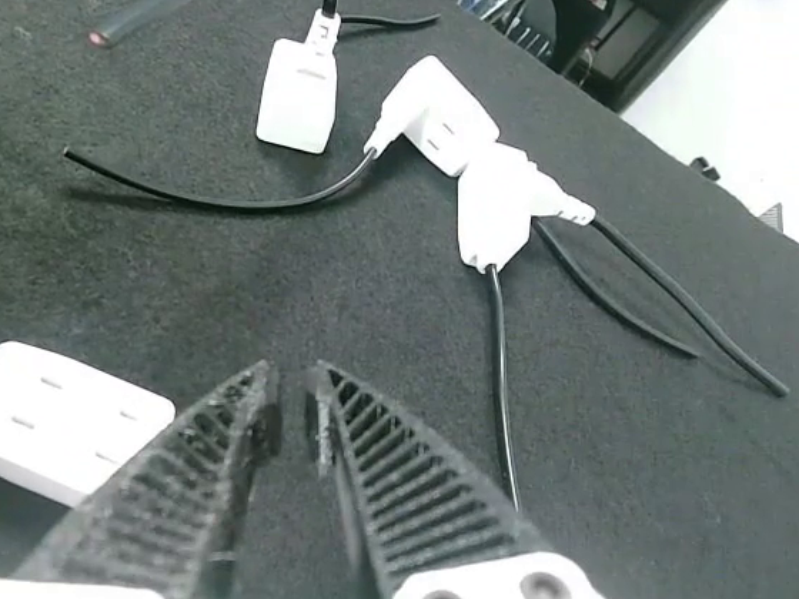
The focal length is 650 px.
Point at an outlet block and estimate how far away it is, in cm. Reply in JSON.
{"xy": [43, 415], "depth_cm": 15.9}
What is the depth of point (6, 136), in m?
0.225
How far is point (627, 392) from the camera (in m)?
0.263
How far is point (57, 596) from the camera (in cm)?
7.7
